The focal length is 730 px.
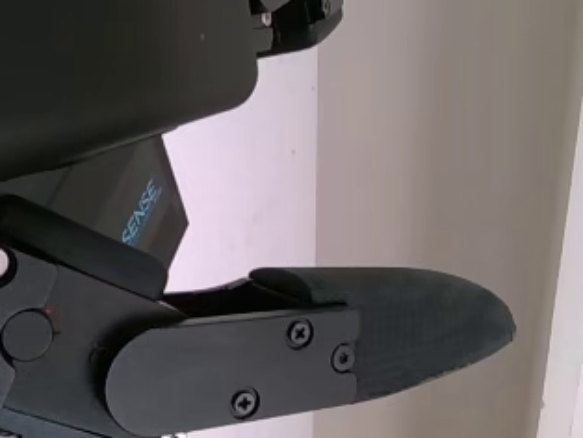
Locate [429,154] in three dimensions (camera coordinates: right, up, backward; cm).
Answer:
(10.5, 4.9, -58.4)

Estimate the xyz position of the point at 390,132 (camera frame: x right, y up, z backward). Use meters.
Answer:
(0.076, 0.067, -0.590)

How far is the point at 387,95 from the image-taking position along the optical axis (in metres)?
0.583

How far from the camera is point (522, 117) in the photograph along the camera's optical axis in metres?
0.555

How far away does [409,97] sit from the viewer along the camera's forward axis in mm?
579

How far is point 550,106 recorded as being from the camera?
545 mm

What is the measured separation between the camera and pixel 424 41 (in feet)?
1.854

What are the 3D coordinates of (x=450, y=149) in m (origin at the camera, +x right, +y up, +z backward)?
(0.119, 0.052, -0.578)

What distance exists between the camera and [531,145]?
1.826 ft

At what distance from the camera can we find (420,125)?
58.1cm

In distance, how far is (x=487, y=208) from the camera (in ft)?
1.901

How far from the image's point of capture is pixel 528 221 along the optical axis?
1.874 ft
